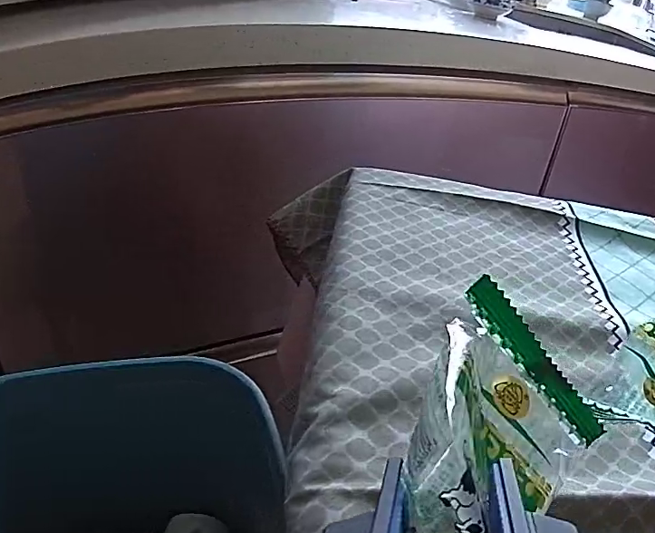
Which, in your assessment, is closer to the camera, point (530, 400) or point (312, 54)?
point (530, 400)

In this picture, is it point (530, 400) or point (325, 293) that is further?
point (325, 293)

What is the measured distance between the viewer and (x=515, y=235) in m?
0.37

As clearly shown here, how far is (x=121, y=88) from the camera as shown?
1.479ft

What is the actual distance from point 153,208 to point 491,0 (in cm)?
53.0

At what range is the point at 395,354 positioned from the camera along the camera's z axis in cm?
25.8

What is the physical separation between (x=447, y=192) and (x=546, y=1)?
1005mm

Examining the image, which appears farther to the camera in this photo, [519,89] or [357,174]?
[519,89]

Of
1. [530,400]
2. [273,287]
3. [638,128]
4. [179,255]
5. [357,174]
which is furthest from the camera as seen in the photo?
[638,128]

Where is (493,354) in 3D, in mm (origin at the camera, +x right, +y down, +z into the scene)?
(42, 22, 137)

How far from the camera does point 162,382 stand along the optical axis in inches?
12.28

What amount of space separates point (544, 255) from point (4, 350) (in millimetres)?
541

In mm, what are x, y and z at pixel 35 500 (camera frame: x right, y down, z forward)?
(-201, 142, 310)

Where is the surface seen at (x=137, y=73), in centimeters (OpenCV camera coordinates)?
(-16.9, -16.7, 44.5)

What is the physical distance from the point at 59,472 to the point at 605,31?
1.41 m

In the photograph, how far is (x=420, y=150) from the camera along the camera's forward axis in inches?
24.58

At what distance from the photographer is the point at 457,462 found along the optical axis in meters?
0.11

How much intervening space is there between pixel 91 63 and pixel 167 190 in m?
0.15

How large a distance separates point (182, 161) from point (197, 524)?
12.59 inches

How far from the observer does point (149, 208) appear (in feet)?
1.73

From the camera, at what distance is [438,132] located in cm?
62.1

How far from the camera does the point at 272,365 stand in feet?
2.33

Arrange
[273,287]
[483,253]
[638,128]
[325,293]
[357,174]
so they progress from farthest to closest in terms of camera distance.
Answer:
[638,128], [273,287], [357,174], [483,253], [325,293]
